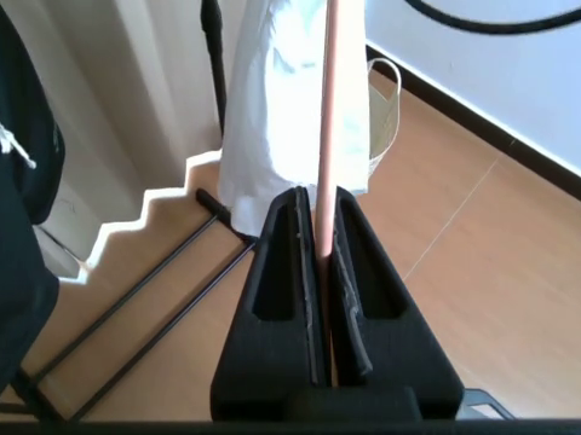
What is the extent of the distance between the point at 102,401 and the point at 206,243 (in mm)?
546

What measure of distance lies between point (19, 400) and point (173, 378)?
427 millimetres

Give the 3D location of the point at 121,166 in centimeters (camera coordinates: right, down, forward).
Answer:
(-49.7, -15.1, 115.1)

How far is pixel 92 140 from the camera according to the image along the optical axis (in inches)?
38.45

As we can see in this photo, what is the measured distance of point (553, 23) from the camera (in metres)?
1.145

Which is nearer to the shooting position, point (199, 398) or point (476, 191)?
point (199, 398)

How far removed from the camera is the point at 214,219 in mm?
1354

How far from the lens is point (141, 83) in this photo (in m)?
0.962

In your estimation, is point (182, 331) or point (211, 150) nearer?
point (182, 331)

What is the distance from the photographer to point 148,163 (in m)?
1.242

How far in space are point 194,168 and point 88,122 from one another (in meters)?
0.535

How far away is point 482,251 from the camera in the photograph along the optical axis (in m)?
1.357

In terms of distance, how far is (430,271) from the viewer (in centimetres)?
131.4

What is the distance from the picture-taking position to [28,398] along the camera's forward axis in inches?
41.85

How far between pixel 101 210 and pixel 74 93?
1.414ft

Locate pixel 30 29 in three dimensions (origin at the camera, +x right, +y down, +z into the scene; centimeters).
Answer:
(-47.8, -34.6, 71.2)

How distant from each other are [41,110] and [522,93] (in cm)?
144.9

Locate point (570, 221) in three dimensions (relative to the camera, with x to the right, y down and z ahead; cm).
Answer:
(100.2, 1.5, 142.8)

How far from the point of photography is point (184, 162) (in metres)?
1.395

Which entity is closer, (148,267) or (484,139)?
(148,267)

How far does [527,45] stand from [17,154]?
142.8cm
